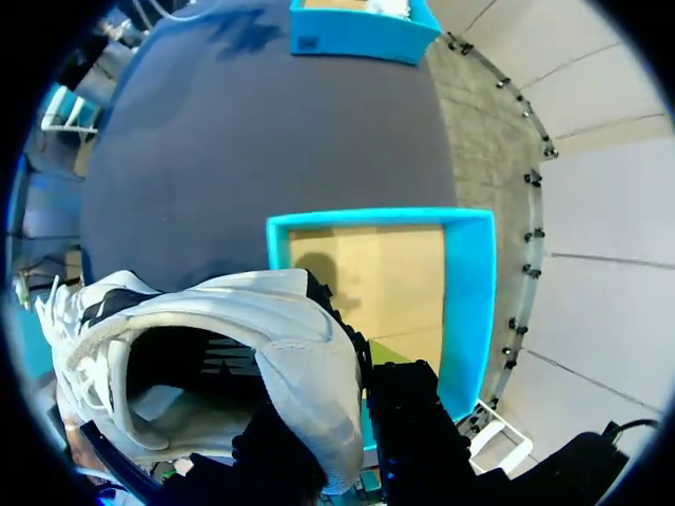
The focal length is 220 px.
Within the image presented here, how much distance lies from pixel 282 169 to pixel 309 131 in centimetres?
8.8

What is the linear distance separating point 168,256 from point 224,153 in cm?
22.2

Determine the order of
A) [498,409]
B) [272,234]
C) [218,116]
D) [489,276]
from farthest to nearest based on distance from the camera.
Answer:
[498,409]
[218,116]
[489,276]
[272,234]

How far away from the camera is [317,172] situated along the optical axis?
0.36 m

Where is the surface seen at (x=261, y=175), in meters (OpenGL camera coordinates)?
(-0.158, 0.145, -0.342)

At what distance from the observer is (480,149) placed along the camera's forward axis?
50.16 inches

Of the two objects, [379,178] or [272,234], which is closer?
[272,234]

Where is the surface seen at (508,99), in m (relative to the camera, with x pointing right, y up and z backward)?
(1.510, 1.545, -1.313)

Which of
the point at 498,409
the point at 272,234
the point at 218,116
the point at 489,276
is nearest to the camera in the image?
the point at 272,234

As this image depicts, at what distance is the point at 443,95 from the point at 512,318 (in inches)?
73.07

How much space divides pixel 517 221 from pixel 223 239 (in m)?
1.88

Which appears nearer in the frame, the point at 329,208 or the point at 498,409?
the point at 329,208

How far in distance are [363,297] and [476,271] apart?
0.20 m

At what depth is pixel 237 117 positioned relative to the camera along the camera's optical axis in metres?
0.32

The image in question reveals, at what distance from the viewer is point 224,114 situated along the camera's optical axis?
313mm

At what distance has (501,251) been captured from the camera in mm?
1381

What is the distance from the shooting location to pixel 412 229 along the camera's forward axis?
1.289 ft

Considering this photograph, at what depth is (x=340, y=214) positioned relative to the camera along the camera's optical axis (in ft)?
0.77

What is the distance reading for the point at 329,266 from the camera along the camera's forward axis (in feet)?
1.22

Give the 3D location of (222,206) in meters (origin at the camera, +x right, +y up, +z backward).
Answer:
(-0.228, 0.093, -0.333)

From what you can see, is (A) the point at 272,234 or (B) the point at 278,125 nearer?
(A) the point at 272,234

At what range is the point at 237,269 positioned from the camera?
0.35m
